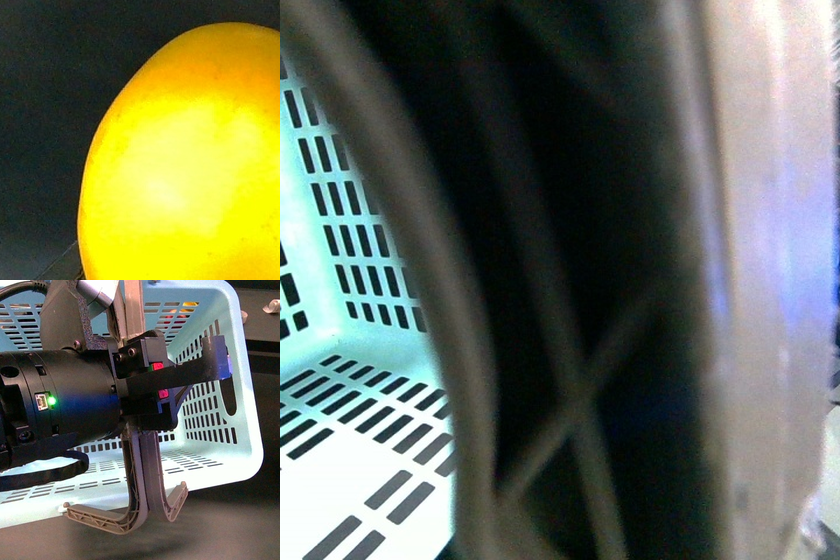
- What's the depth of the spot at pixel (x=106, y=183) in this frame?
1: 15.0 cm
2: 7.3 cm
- 2
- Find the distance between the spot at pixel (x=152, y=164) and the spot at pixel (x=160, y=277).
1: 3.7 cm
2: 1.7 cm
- 2
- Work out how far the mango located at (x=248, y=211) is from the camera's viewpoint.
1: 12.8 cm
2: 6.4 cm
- 2
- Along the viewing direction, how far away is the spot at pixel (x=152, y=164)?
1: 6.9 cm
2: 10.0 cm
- 1
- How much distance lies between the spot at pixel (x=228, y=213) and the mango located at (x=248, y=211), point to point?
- 0.3 cm
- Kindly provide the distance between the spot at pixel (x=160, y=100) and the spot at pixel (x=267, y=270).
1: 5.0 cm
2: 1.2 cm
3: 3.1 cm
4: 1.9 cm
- 3
